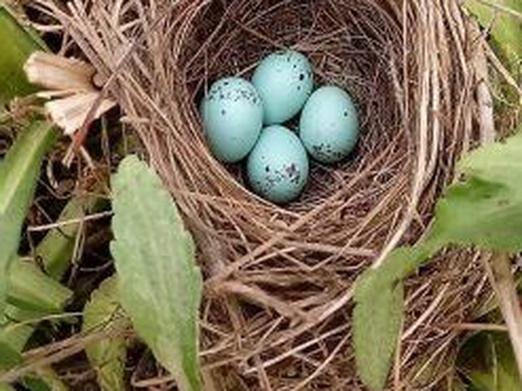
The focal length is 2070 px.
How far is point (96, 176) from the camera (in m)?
0.553
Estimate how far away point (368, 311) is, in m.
0.496
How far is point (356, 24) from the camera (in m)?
0.611
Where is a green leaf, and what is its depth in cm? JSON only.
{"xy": [157, 273], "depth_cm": 48.7}
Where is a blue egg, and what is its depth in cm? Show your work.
Location: (231, 119)
Opposite edges: (229, 161), (233, 79)
Size in pixels = √((233 - 229)² + (161 - 79)²) = 82 px
True size ≈ 2.3 cm
Distance from the camera = focal length × true size / size in pixels = 2070 × 2.3 / 82 = 58.1 cm
